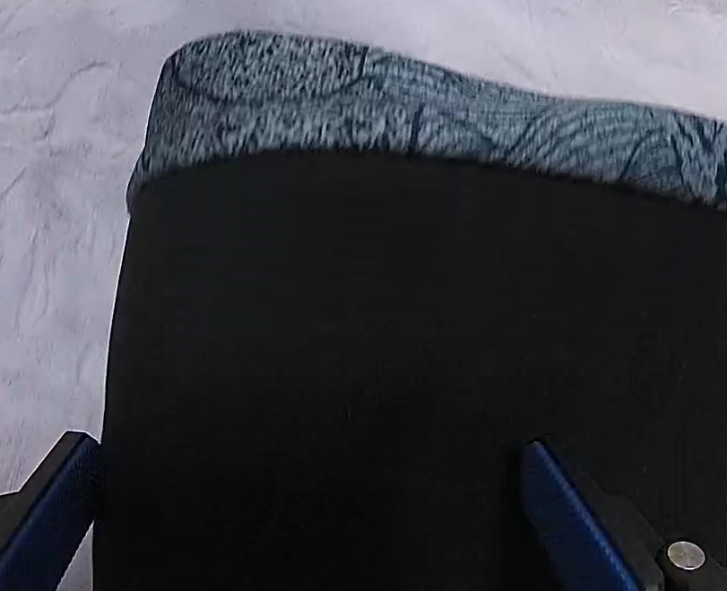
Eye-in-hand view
range the spot at x=675, y=286 to the spot at x=711, y=442 (cm): 5
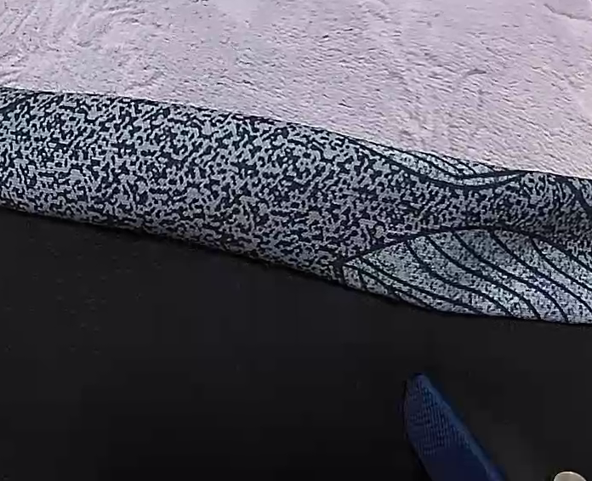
range the spot at x=545, y=315 to the spot at x=191, y=392 (cm): 9
